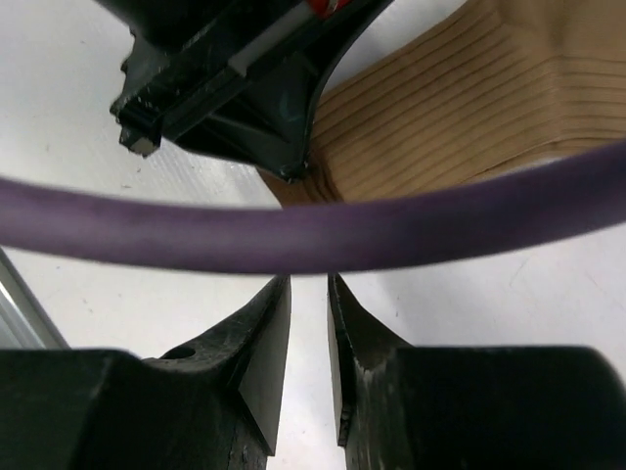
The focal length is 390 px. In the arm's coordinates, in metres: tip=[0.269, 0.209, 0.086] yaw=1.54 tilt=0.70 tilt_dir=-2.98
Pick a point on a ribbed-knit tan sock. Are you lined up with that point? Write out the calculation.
Ribbed-knit tan sock: pixel (514, 83)
Spot straight below the gripper: (335, 240)
Gap right in the picture ≈ 0.090 m
Gap up in the picture ≈ 0.084 m
Picture right, in the arm's axes = (cos(yaw), sin(yaw)) = (cos(1.54), sin(1.54)) = (0.031, 1.000)
Picture up, in the arm's axes = (-sin(yaw), cos(yaw)) = (-1.000, 0.031)
Move = gap right * picture right + gap up * picture up = 0.090 * (0.031, 1.000) + 0.084 * (-1.000, 0.031) = (-0.081, 0.093) m
Goal = tip + move = (0.269, 0.209) + (-0.081, 0.093) = (0.188, 0.302) m
Distance to move = sqrt((-0.081)^2 + 0.093^2) = 0.123 m
Lined up (within 0.02 m)? 0.123 >= 0.02, so no
